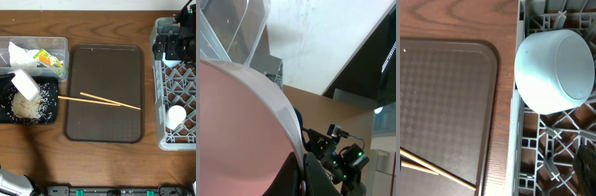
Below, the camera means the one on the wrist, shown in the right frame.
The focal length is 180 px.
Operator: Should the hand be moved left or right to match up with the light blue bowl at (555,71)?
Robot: right
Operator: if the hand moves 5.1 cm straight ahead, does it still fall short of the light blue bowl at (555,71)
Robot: Yep.
